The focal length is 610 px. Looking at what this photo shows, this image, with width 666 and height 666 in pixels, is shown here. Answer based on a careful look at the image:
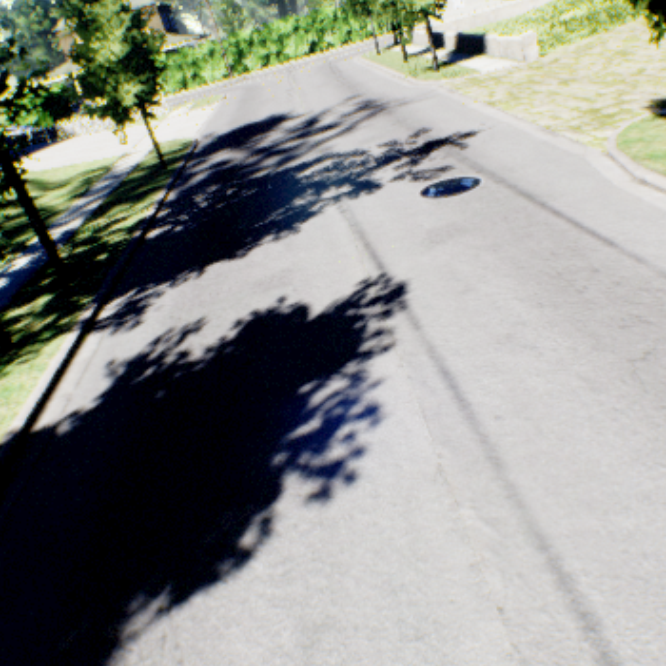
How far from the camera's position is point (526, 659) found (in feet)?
11.5

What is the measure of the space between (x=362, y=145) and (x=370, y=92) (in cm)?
958

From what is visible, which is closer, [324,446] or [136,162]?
[324,446]

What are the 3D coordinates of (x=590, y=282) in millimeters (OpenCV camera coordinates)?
(2931, -593, 6772)

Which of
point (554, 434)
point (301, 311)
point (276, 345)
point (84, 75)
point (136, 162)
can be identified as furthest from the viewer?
point (136, 162)

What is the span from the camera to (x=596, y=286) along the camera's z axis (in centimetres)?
667

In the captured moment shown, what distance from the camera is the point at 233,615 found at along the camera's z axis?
4.32m

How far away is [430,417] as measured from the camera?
5.52m

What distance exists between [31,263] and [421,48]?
26867 millimetres

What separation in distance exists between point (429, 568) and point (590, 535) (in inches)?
42.7

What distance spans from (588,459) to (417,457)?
133cm

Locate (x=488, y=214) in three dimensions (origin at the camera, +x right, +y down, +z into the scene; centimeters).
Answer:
(244, -189, 935)

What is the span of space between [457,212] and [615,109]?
5.47m

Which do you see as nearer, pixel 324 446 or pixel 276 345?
pixel 324 446

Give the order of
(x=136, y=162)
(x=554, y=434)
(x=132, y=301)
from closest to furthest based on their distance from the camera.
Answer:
(x=554, y=434) → (x=132, y=301) → (x=136, y=162)

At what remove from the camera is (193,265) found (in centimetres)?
1100

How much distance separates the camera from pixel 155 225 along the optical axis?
1428 centimetres

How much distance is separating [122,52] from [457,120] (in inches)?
399

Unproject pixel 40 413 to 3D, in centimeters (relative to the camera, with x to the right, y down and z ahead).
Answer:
(-355, 95, 767)

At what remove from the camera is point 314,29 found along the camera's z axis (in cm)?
5030

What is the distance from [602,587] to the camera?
12.2 feet

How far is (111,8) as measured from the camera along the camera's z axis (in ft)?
56.2

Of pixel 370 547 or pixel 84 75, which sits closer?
pixel 370 547
